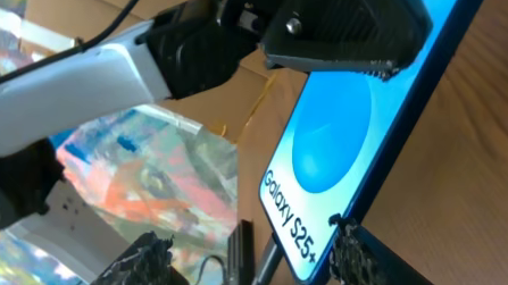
Question: Shift the hand to face the phone: how much over and up or down?
Answer: Right 1.8 inches, then up 0.7 inches.

Question: In the direction the gripper is pointing, how far off is the phone?
Answer: 2.1 inches.

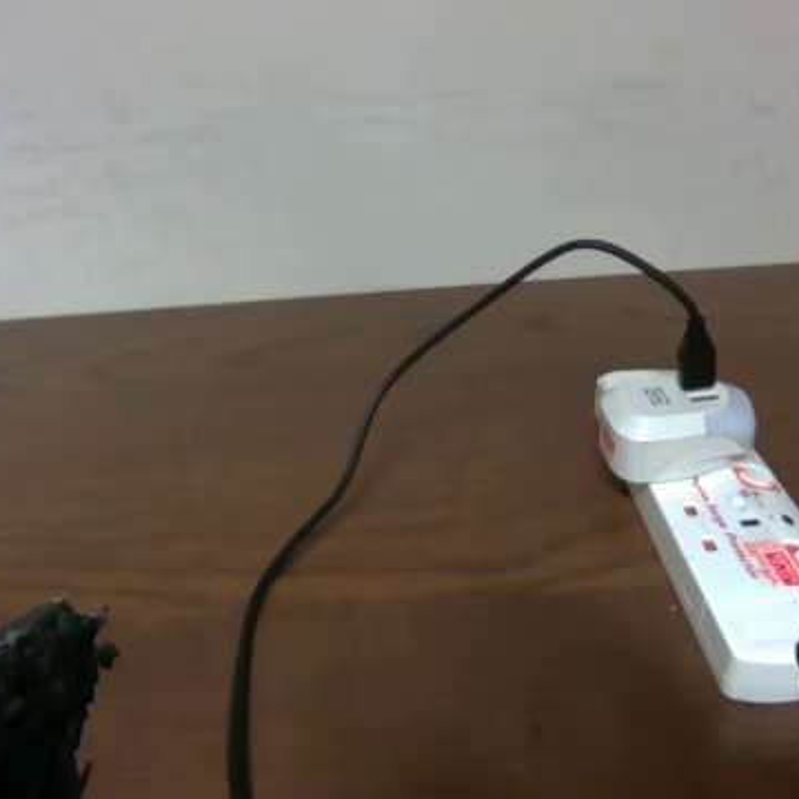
Question: In the direction the gripper is pointing, how far off is the white adapter located at <737, 542>?
Answer: 7.0 inches.

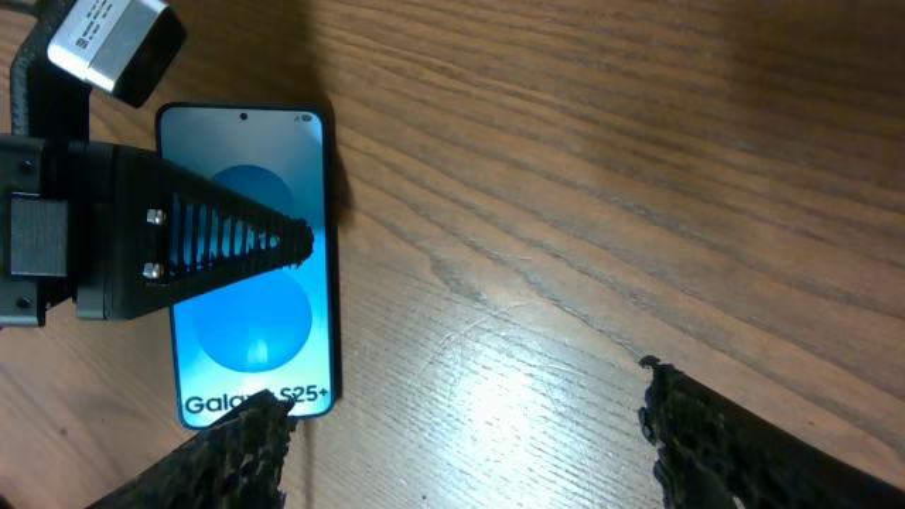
Question: In the direction the gripper is pointing, how far off is the phone?
Answer: 4.7 inches.

